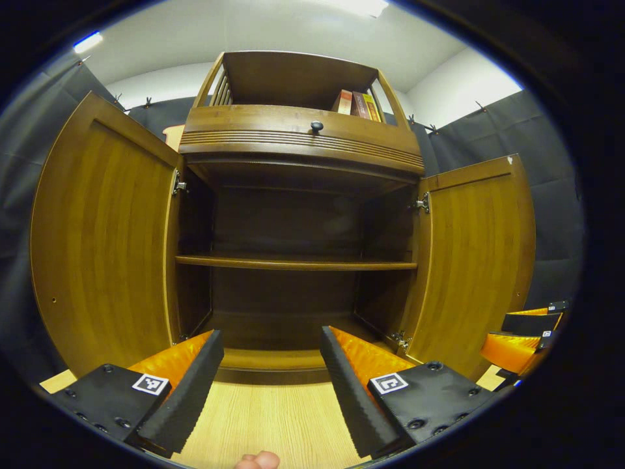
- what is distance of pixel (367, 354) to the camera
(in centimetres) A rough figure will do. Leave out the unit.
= 10
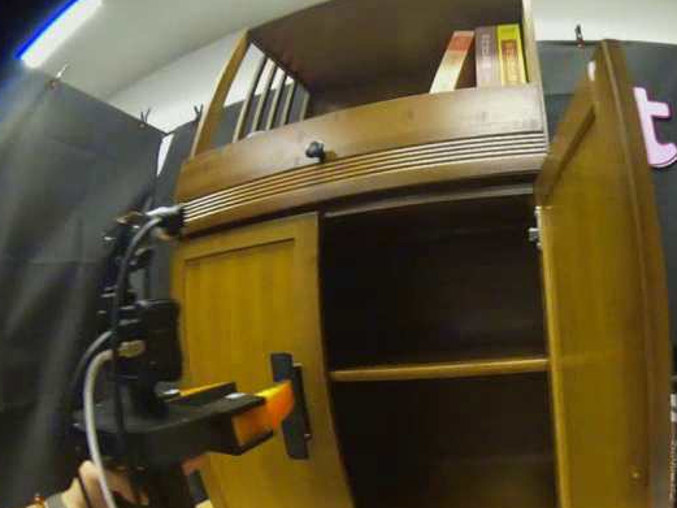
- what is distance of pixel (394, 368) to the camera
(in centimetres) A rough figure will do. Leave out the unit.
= 51
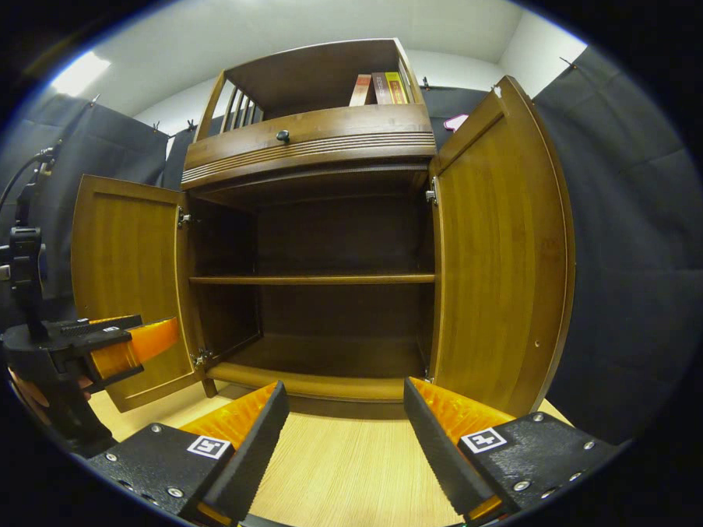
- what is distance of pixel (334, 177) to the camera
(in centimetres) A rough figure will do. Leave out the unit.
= 50
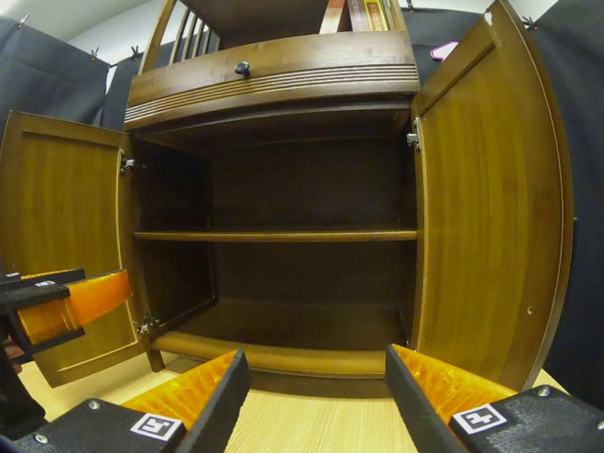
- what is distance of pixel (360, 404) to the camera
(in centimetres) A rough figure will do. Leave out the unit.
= 49
